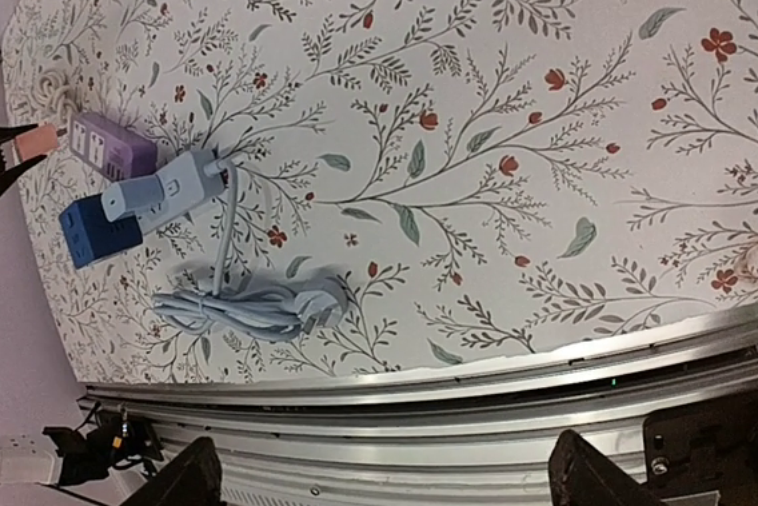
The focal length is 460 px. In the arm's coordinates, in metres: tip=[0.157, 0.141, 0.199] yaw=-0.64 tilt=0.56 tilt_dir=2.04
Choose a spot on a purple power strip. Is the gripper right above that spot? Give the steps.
Purple power strip: pixel (108, 147)
Spot straight below the gripper: (541, 260)
Gap right in the image: about -0.406 m
Gap up in the image: about 0.081 m
Image right, in the arm's axes = (cos(yaw), sin(yaw)) = (cos(-0.64), sin(-0.64)) = (0.802, -0.597)
Image up, in the arm's axes = (-sin(yaw), cos(yaw)) = (0.597, 0.802)
Move = gap right * image right + gap up * image up = -0.406 * (0.802, -0.597) + 0.081 * (0.597, 0.802) = (-0.277, 0.307) m
Target = tip + move = (0.157, 0.141) + (-0.277, 0.307) = (-0.120, 0.448) m
Length of the move = sqrt((-0.277)^2 + 0.307^2) = 0.413 m
Lined up (within 0.02 m)? 0.413 >= 0.02, so no
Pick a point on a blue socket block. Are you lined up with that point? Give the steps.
Blue socket block: pixel (94, 238)
Spot straight below the gripper: (541, 260)
Gap right in the image: about -0.361 m
Gap up in the image: about -0.001 m
Image right, in the arm's axes = (cos(yaw), sin(yaw)) = (cos(-0.64), sin(-0.64)) = (0.802, -0.597)
Image up, in the arm's axes = (-sin(yaw), cos(yaw)) = (0.597, 0.802)
Move = gap right * image right + gap up * image up = -0.361 * (0.802, -0.597) + (-0.001) * (0.597, 0.802) = (-0.290, 0.215) m
Target = tip + move = (0.157, 0.141) + (-0.290, 0.215) = (-0.133, 0.356) m
Length of the move = sqrt((-0.290)^2 + 0.215^2) = 0.361 m
Lined up (within 0.02 m)? 0.361 >= 0.02, so no
